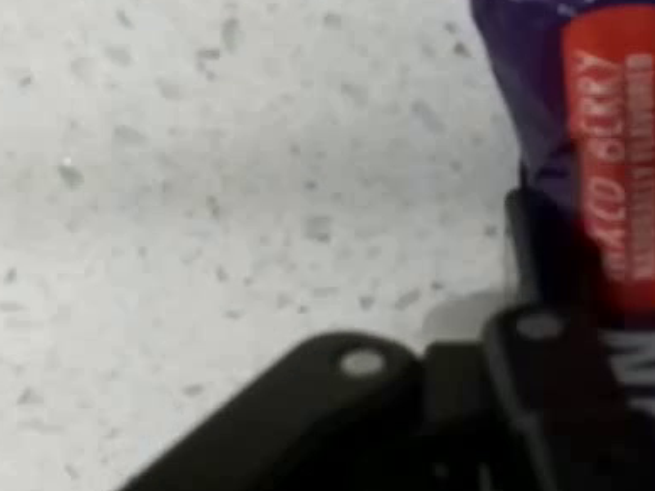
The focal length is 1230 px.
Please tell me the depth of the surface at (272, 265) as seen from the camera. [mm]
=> 179 millimeters.
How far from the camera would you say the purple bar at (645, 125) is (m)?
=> 0.14 meters.
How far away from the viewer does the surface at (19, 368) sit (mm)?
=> 188 millimeters.
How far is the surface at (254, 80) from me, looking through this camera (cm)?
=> 17 centimeters.
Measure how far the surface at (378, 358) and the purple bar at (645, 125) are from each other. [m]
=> 0.04 meters.
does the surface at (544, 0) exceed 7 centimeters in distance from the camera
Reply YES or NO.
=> YES.
